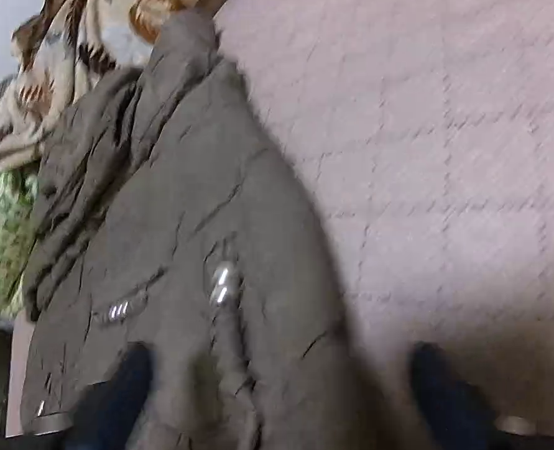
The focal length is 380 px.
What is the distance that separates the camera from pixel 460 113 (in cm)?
13.2

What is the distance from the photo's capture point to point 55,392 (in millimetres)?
298

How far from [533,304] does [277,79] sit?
0.767ft

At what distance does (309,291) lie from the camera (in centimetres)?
13.7

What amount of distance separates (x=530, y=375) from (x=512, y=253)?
0.124 ft

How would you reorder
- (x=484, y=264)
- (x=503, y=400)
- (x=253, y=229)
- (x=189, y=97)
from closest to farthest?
(x=503, y=400) → (x=484, y=264) → (x=253, y=229) → (x=189, y=97)

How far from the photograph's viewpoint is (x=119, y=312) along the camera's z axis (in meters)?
0.24

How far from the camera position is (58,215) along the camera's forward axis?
1.339 ft

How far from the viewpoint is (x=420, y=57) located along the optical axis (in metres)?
0.16

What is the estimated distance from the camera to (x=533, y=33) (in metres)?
0.11

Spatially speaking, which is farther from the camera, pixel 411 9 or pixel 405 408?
pixel 411 9

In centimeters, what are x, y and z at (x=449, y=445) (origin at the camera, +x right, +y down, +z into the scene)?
(4.0, 5.0, 7.1)

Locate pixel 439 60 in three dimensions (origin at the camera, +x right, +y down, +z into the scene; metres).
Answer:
(0.072, -0.075, 0.150)

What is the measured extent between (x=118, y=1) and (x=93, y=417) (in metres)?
0.69

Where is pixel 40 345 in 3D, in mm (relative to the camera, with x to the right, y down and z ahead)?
(-333, 165, 442)

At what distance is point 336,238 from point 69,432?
12.5cm

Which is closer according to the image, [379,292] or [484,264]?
[484,264]

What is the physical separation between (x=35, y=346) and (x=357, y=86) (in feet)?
1.76

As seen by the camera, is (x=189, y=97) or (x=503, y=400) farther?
(x=189, y=97)

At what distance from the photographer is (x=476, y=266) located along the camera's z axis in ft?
0.36

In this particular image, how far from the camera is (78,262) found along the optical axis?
1.346 ft

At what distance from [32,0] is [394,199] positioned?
1045 mm

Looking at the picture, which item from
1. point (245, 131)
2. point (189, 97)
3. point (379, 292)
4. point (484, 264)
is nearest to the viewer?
point (484, 264)
